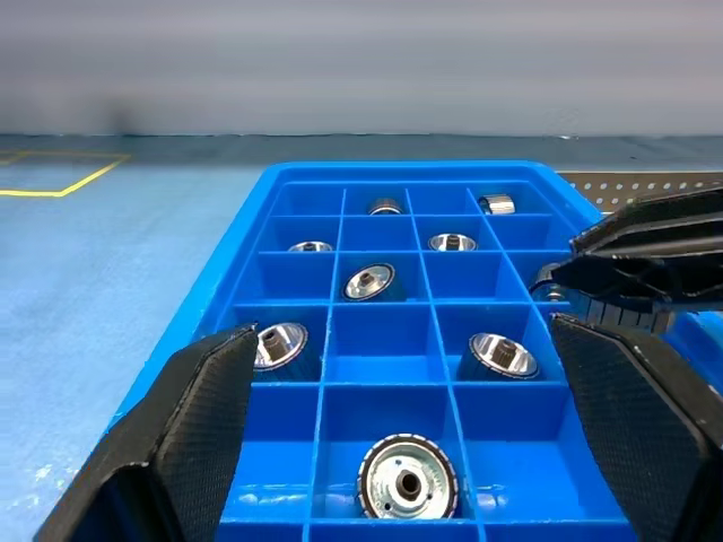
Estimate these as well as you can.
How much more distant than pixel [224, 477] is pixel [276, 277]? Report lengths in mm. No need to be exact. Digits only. 199
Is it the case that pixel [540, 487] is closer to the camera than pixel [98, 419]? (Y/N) Y
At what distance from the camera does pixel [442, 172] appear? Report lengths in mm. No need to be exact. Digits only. 358
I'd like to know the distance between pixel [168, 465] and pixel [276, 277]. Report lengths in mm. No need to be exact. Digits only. 221
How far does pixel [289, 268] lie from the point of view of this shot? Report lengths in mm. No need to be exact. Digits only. 275
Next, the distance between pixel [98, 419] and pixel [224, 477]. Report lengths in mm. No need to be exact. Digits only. 172
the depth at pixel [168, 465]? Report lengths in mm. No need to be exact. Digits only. 61
